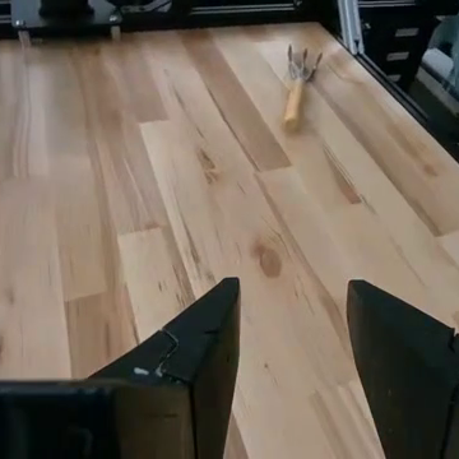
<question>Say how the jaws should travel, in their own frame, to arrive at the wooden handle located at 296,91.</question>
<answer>2.7 centimeters to the right, 4.7 centimeters up, 41.5 centimeters forward</answer>
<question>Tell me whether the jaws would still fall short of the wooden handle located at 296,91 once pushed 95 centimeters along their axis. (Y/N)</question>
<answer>N</answer>
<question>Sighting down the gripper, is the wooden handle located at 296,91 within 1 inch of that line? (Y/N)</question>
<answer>N</answer>
